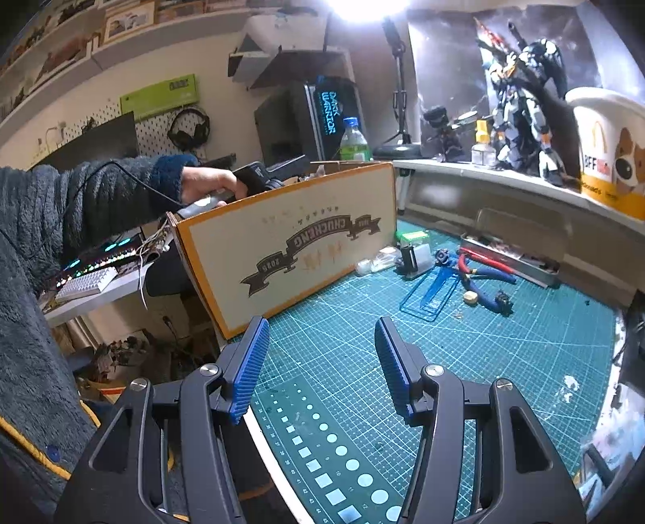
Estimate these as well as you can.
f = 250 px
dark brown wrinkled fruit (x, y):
no dark brown wrinkled fruit in this image
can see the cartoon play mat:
no
